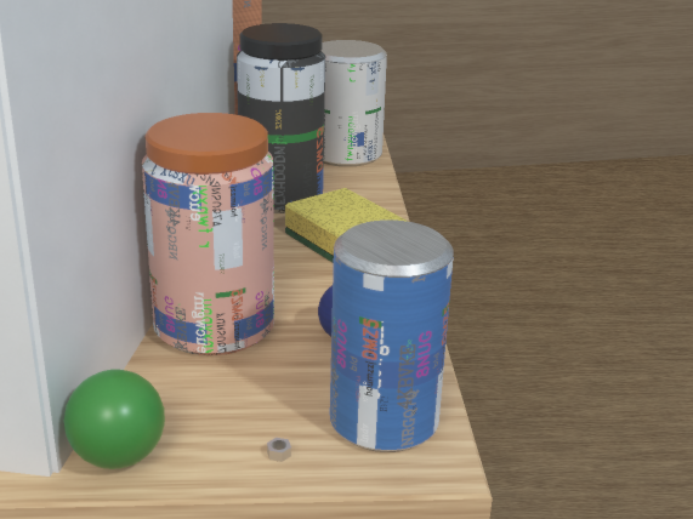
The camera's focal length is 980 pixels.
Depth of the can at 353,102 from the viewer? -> around 93.6 centimeters
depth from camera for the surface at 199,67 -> around 75.2 centimeters
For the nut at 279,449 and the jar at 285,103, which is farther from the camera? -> the jar
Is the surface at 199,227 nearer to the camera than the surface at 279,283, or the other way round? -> the surface at 199,227
